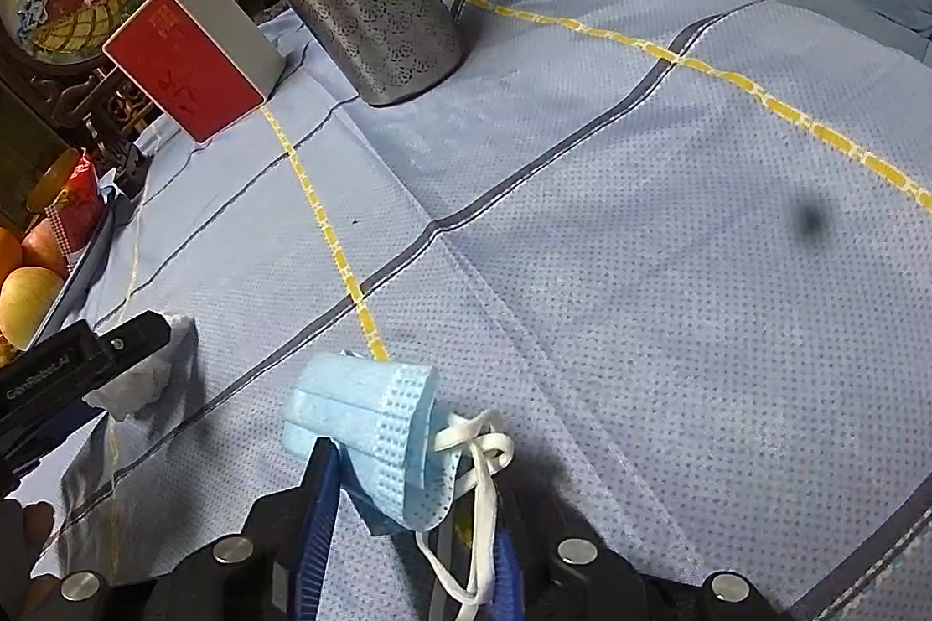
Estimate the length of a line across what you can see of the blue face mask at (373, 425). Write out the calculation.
True span ~ 3.6 cm
Edges: (359, 511), (384, 362)
Apparent span = sqrt((384 - 359)**2 + (511 - 362)**2) = 151 px
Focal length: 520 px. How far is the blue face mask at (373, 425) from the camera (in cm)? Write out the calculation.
Distance = focal length * true span / apparent span = 520 * 3.6 / 151 = 12.4 cm
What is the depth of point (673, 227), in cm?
13.3
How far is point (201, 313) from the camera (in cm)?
25.9
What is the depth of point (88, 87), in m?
0.457
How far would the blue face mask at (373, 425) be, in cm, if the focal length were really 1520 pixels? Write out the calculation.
Distance = focal length * true span / apparent span = 1520 * 3.6 / 151 = 36.2 cm
